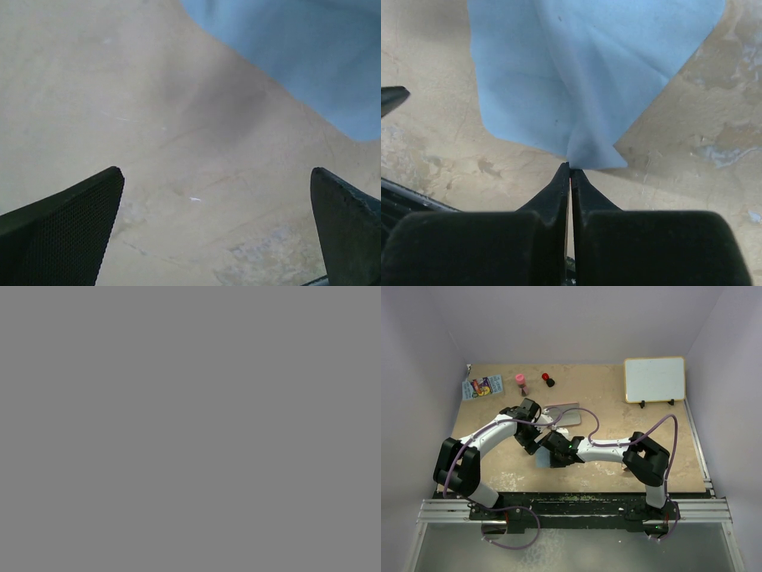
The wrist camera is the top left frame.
> How big is the gap between the gripper tips and the cloth seen at (356,16), in cm? Digits only.
9.7
